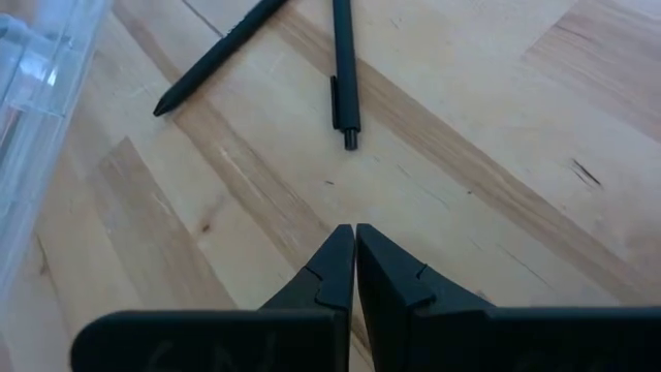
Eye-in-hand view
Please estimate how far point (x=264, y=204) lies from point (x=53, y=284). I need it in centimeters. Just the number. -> 15
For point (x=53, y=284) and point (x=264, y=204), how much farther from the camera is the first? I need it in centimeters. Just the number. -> 3
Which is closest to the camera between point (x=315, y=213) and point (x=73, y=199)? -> point (x=315, y=213)
